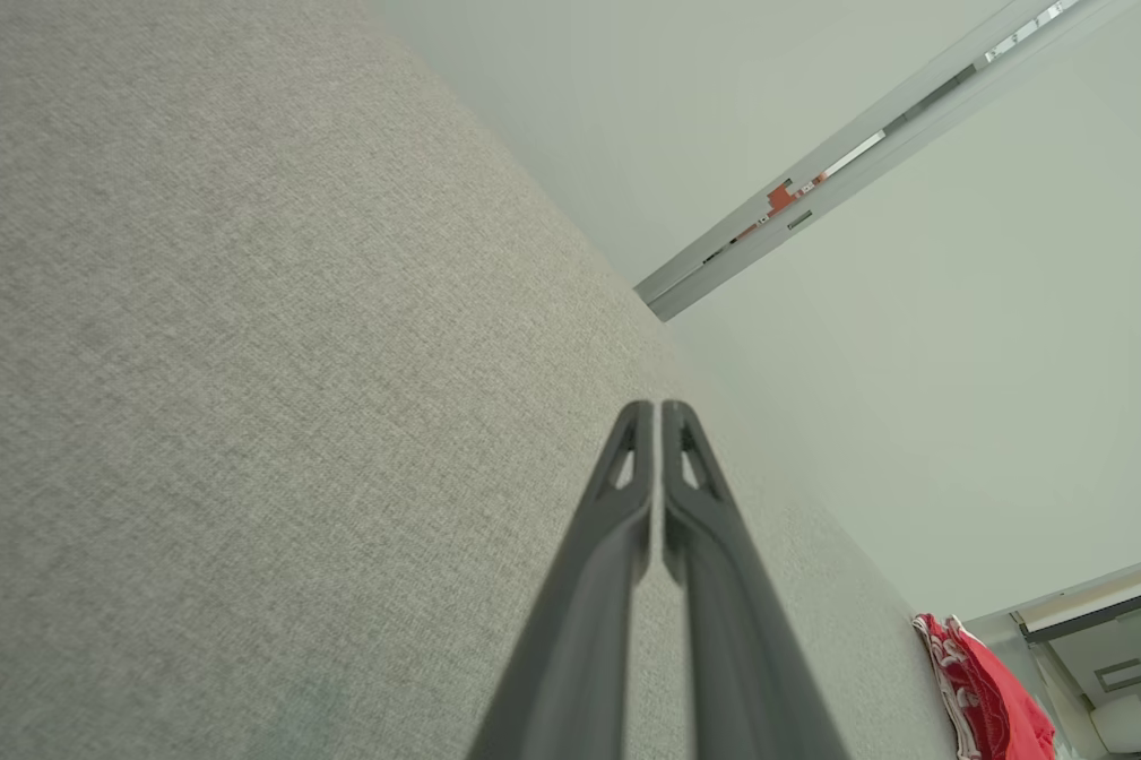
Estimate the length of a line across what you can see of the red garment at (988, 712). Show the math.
True size ≈ 8.3 cm
Opposite edges: (954, 724), (1033, 698)
Size in pixels = √((1033 - 954)² + (724 - 698)²) = 83 px
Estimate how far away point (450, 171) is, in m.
0.331
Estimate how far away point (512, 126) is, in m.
0.702
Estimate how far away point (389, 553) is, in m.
0.185
